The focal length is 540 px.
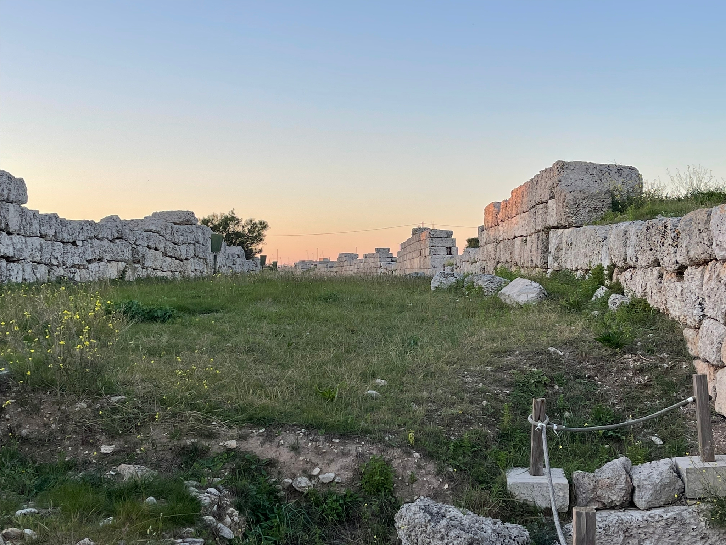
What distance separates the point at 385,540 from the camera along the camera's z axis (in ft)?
13.2

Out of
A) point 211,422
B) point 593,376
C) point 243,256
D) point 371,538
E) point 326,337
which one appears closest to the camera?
point 371,538

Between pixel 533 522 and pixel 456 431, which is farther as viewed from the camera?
pixel 456 431

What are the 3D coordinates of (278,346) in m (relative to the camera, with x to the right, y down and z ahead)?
(-1.11, 0.97, 7.08)

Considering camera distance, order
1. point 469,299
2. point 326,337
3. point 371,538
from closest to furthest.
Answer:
point 371,538 < point 326,337 < point 469,299

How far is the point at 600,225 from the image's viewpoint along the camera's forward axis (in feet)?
30.4

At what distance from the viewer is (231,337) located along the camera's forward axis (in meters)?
7.40

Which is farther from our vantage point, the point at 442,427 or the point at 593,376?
the point at 593,376

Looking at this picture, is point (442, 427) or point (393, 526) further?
point (442, 427)

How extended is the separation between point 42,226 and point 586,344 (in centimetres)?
1055

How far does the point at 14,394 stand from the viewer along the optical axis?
493cm

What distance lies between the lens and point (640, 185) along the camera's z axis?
10.1 m

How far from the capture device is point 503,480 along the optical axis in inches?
173

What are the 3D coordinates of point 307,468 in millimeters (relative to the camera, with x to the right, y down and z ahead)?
(-460, 1620, 4469)

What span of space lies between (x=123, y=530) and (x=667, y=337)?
5960 mm

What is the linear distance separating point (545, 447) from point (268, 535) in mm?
2117

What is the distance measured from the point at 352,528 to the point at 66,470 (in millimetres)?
2250

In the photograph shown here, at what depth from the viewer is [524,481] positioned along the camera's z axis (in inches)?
169

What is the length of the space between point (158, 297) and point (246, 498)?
22.0 ft

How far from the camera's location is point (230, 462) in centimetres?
440

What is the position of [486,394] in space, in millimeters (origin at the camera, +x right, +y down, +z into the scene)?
(1303, 1281, 5672)

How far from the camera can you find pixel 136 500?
363 cm

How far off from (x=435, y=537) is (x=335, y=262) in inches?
1215
